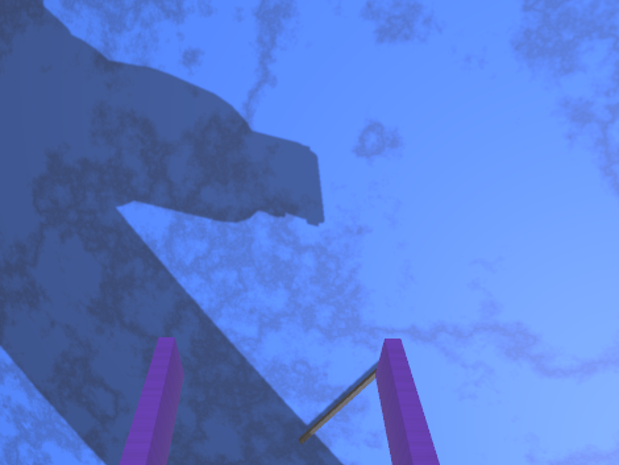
Depth to the spot at 432,71, please. [metres] Leave out the unit.
=> 0.178
Which sits in front relative to the camera, the spot at 54,428 or the spot at 264,71?
=> spot at 264,71
How much further from the lens than the spot at 535,444 is the spot at 108,269? [metres] Leave out the unit.
=> 0.034
What is the distance between the spot at 303,220 and the spot at 264,71, measured point to point? [metres] Leave out the unit.
=> 0.072
